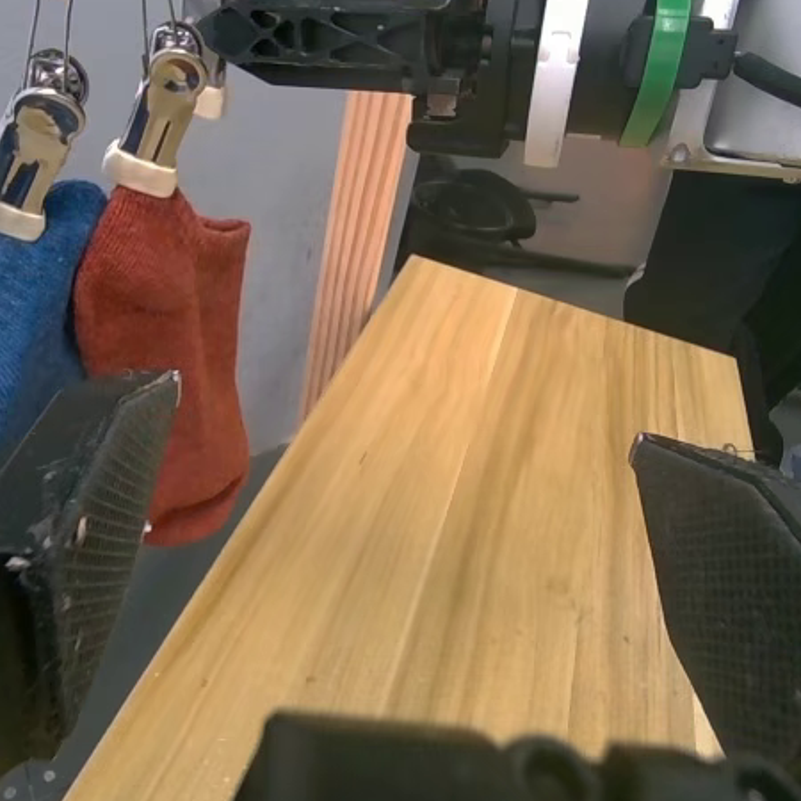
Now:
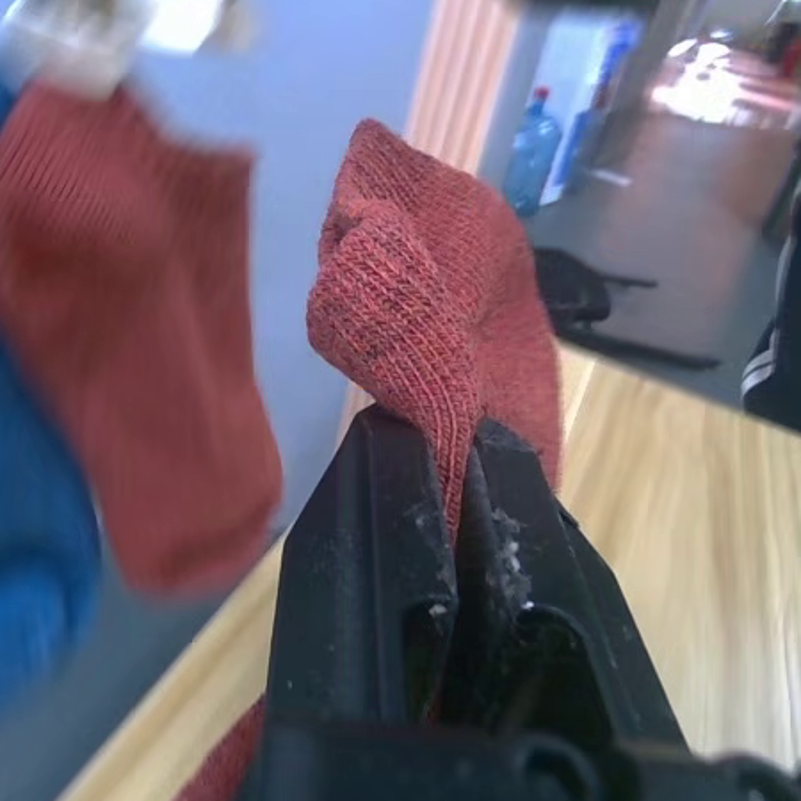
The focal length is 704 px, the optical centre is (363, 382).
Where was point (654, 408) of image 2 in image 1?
[564, 328]
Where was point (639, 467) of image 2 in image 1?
[553, 376]
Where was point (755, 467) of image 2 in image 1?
[643, 368]
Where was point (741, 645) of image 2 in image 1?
[627, 499]
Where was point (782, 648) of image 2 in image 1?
hidden
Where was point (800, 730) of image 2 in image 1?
hidden
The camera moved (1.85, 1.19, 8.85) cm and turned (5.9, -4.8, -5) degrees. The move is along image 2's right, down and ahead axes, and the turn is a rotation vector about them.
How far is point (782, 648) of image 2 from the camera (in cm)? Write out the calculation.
Same point in image 1: hidden, so can't triangulate
Depth ≈ 29.3 cm
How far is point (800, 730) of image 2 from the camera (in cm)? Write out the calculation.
Same point in image 1: hidden, so can't triangulate
Depth ≈ 26.1 cm
